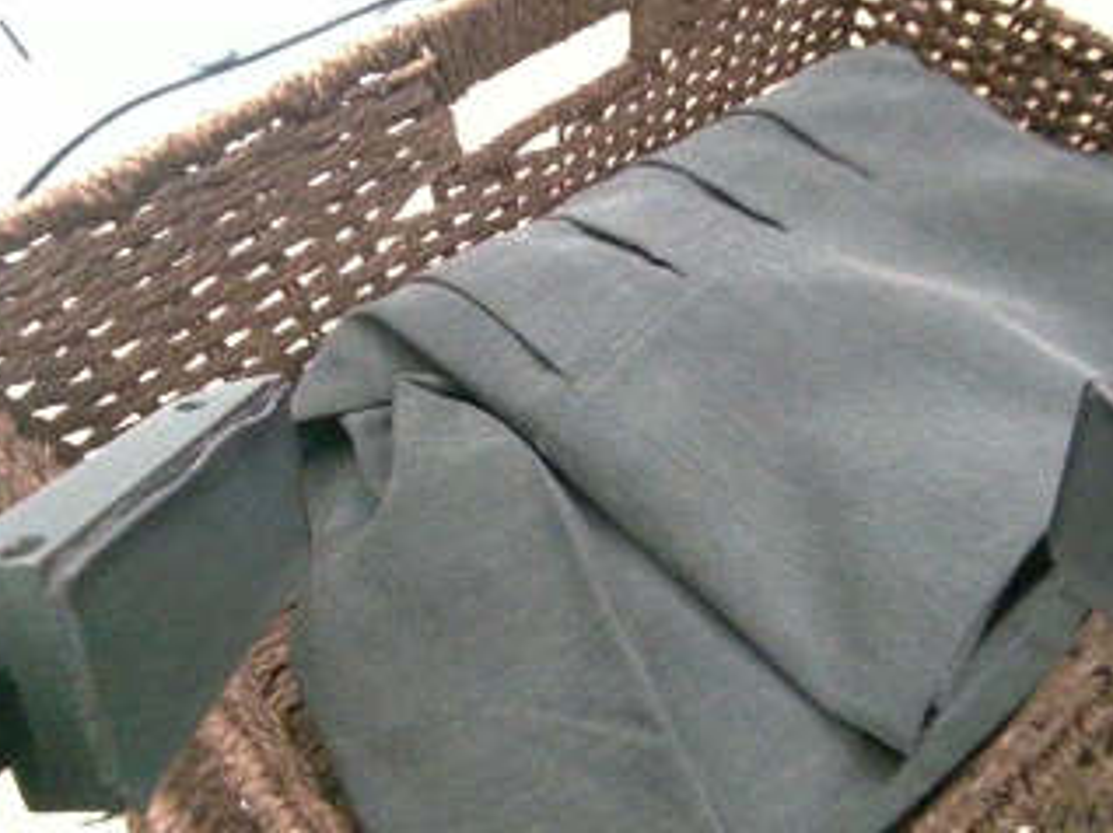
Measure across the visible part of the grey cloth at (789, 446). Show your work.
Actual size ≈ 20.9 cm
Edge pixels: (638, 164), (958, 759)
Size in the image = √((958 - 638)² + (759 - 164)²) = 676 px
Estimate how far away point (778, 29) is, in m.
0.328
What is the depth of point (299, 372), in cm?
25.3
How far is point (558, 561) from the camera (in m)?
0.184
